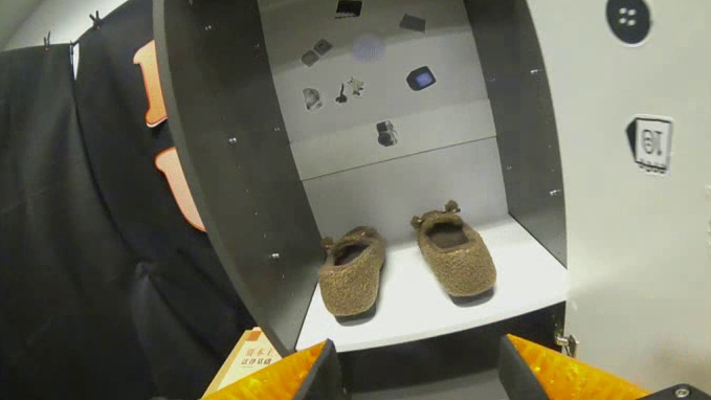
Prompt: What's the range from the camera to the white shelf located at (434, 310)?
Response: 365 millimeters

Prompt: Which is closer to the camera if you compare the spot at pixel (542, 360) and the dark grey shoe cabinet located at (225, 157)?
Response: the spot at pixel (542, 360)

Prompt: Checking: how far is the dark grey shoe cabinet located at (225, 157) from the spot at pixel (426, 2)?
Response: 413 millimeters

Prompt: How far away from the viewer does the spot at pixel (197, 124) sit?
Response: 280 millimeters

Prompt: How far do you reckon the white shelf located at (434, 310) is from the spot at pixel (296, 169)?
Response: 337 millimeters

